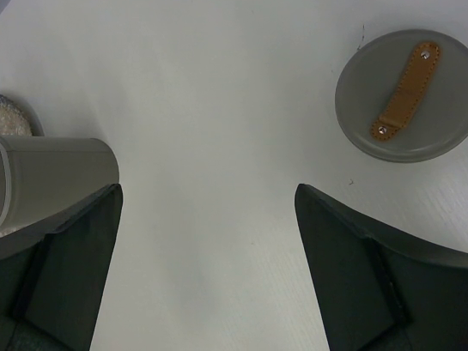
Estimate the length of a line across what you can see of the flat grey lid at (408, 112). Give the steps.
True size ≈ 10.4 cm
Edges: (408, 31), (408, 161)
Size in the image = 161 - 31 = 130 px
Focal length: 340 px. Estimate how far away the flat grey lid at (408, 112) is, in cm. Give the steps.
Depth = focal length × true size / size in the image = 340 × 10.4 / 130 = 27.2 cm
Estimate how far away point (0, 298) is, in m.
0.065
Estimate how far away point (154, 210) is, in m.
0.416
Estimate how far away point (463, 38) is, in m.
0.264
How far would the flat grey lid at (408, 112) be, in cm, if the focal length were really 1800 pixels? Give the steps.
Depth = focal length × true size / size in the image = 1800 × 10.4 / 130 = 144.0 cm
